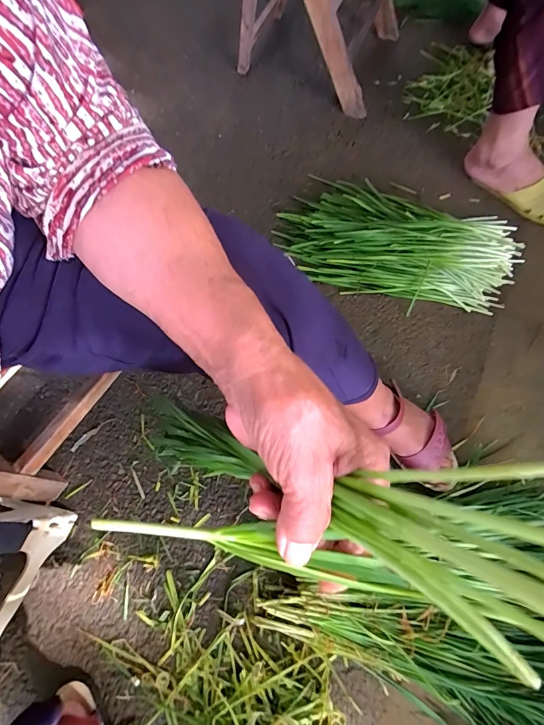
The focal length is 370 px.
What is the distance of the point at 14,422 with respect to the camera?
0.66m

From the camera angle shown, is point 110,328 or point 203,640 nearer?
point 110,328

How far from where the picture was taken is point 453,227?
0.71 metres

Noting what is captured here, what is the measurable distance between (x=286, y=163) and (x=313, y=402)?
868mm

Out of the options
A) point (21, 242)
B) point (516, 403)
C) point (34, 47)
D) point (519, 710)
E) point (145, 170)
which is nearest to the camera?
point (34, 47)

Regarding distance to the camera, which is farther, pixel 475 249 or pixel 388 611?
pixel 475 249

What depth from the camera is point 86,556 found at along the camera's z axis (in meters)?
0.58

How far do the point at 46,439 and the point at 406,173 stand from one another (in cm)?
87.9

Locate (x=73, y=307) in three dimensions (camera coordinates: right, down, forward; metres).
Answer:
(-0.166, -0.046, 0.313)

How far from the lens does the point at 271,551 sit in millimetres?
205

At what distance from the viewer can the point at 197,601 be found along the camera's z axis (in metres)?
0.56

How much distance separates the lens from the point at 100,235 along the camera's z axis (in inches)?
9.13

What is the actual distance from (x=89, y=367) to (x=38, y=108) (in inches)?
8.93

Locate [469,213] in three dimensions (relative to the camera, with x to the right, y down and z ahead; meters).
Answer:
(0.449, -0.339, 0.852)

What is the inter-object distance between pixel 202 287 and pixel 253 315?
35mm

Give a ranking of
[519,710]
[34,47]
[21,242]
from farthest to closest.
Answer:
[519,710]
[21,242]
[34,47]

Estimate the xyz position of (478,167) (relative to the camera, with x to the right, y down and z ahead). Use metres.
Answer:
(0.461, -0.434, 0.834)

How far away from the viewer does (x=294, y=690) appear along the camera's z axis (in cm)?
51.6

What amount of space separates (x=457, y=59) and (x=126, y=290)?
1253 millimetres

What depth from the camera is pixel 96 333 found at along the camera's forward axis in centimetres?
33.1

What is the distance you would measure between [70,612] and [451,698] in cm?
55.5

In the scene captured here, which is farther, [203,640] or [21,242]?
[203,640]

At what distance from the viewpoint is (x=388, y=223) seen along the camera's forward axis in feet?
2.38
